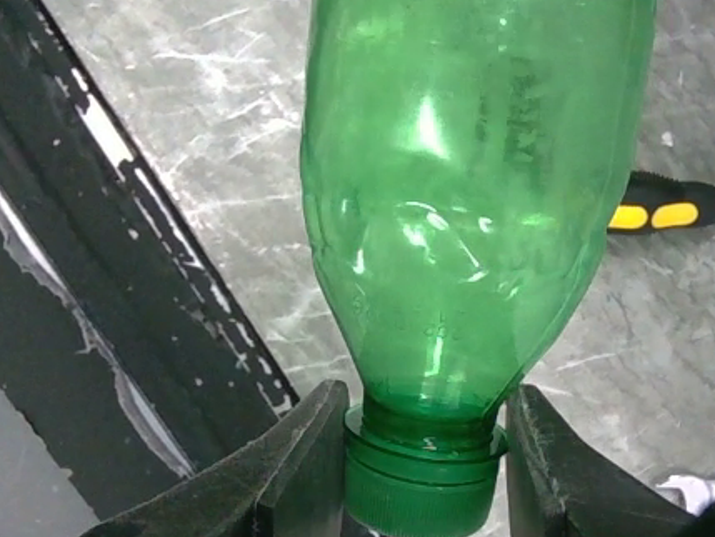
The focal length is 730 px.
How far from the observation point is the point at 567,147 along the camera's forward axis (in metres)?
0.110

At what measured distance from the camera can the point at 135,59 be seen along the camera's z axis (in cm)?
35.8

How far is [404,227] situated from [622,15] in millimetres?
48

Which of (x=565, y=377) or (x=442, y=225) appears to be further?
(x=565, y=377)

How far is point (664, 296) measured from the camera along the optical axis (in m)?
0.350

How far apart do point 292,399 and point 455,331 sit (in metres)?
0.262

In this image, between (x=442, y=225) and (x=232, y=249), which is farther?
(x=232, y=249)

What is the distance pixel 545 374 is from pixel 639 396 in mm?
51

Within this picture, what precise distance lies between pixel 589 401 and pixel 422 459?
0.847ft

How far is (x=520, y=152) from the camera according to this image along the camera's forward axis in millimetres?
109

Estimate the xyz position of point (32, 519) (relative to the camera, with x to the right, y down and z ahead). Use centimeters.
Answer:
(-16.1, 12.7, 38.2)

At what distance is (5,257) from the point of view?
36.8 cm

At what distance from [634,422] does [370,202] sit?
0.294 metres

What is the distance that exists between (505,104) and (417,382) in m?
0.048

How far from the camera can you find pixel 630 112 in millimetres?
116

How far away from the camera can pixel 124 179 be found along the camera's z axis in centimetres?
36.4

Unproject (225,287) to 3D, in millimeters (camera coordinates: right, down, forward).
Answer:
(-63, 10, 367)

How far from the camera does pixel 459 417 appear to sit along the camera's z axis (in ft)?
0.414

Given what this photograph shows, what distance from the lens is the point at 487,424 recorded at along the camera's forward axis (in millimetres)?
129

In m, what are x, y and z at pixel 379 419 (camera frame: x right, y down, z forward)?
(0.004, 0.027, 0.130)

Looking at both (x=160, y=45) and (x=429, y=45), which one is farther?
(x=160, y=45)
